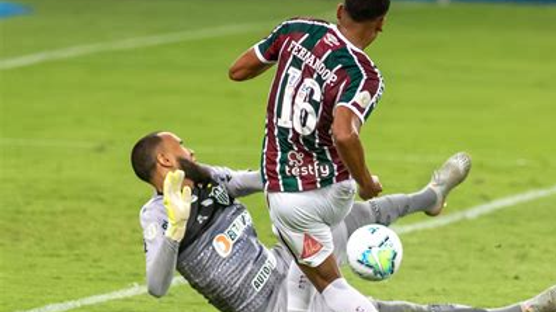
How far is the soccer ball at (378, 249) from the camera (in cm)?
1853.1
